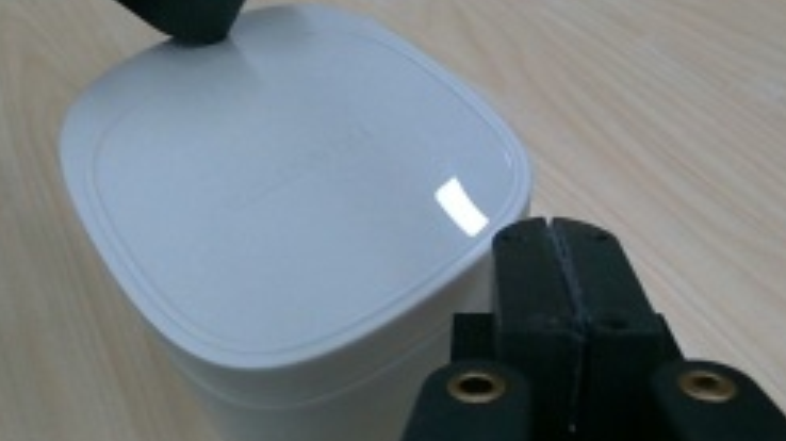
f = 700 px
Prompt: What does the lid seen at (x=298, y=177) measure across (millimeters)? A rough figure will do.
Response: About 71 mm

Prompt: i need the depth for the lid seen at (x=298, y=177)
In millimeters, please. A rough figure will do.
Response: About 123 mm

